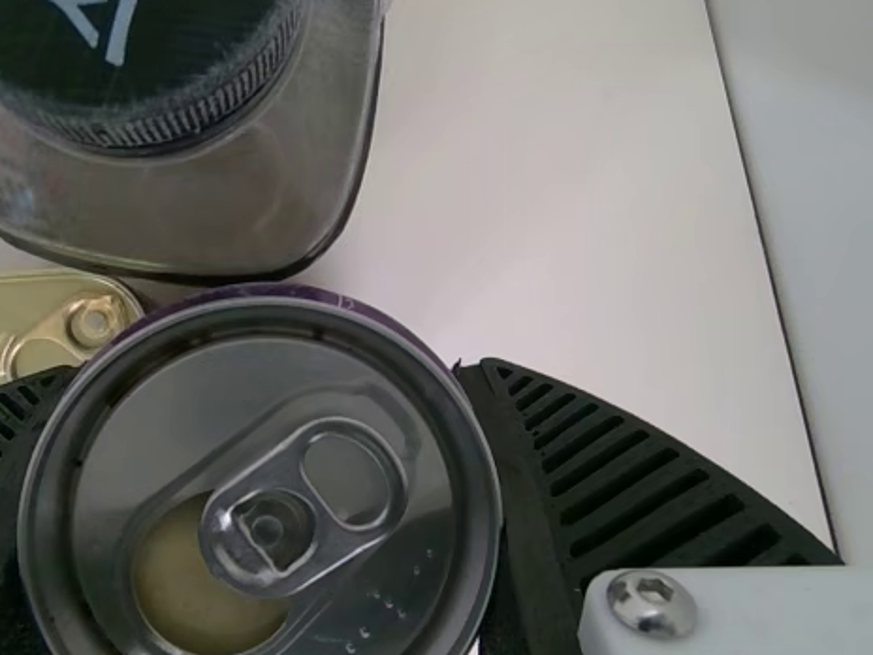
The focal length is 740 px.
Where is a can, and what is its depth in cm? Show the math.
Position in the image: (260, 514)
Edge pixels: (41, 630), (478, 428)
Apparent size = sqrt((478 - 41)^2 + (630 - 428)^2) = 481 px
Physical size: about 5.2 cm
Distance = focal length * physical size / apparent size = 740 * 5.2 / 481 = 8.0 cm
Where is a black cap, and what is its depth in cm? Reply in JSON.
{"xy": [121, 15], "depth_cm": 6.7}
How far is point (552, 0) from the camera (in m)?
0.237
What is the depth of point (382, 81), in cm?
23.3
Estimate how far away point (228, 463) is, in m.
0.081
